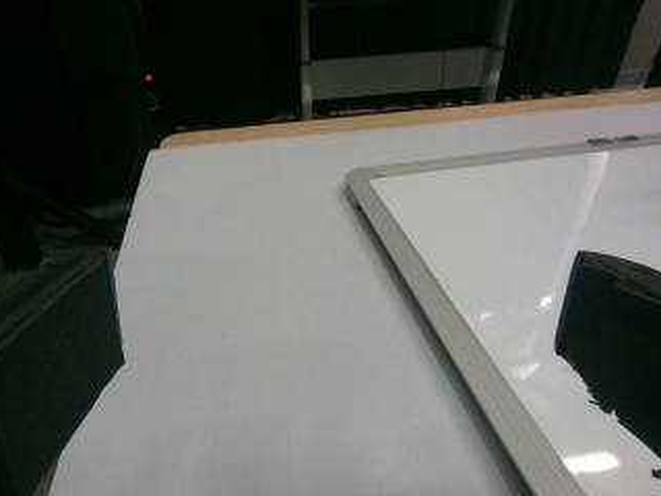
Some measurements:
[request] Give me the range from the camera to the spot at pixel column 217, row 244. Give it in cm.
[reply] 29.5 cm.
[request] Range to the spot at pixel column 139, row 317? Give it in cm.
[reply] 23.9 cm.
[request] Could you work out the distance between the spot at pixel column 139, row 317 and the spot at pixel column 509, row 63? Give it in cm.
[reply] 191.4 cm.
